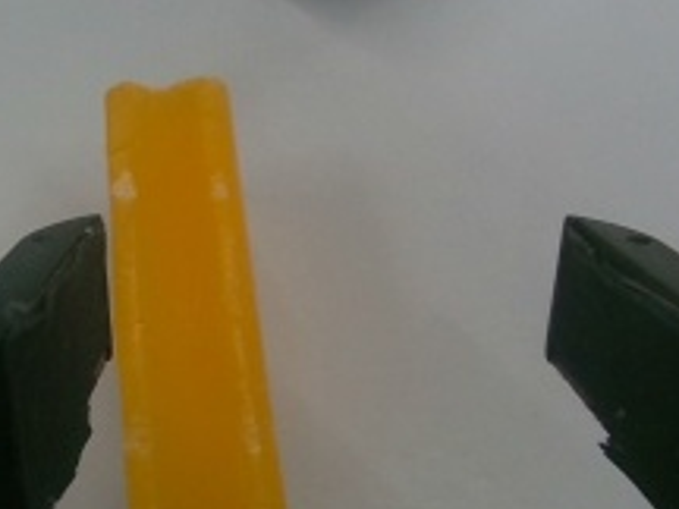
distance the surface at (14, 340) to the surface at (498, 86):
205mm
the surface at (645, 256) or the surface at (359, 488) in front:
The surface at (645, 256)
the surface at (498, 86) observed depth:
240mm
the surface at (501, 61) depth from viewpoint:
244mm
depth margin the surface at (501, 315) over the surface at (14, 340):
145mm
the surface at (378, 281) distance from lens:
211mm
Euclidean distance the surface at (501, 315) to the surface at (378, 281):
38mm
